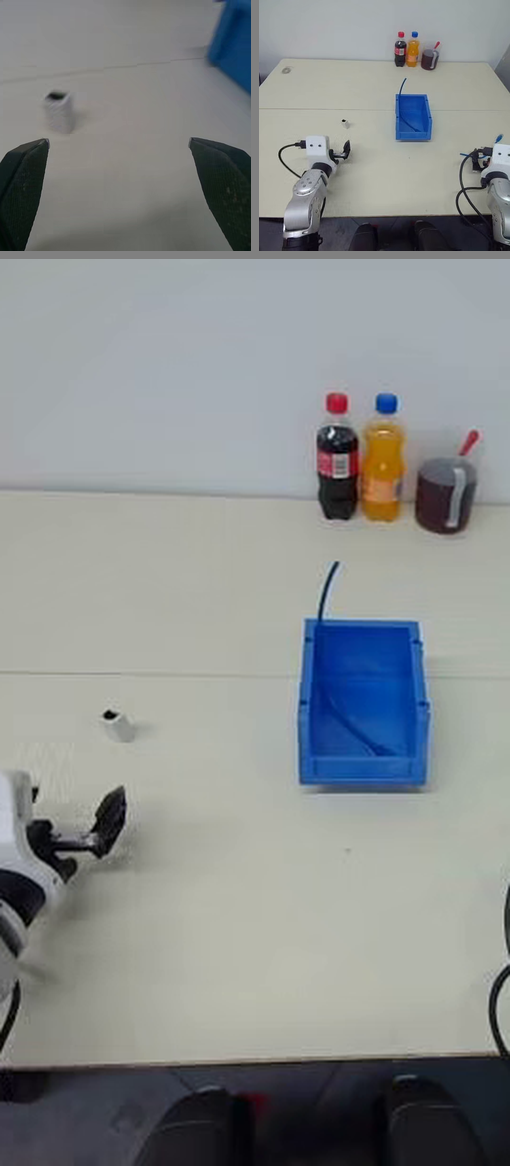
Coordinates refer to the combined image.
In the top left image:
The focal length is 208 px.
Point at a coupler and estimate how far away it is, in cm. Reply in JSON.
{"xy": [59, 111], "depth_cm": 16.5}
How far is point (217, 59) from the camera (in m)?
0.279
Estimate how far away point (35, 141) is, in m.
0.095
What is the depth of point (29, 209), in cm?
7.5
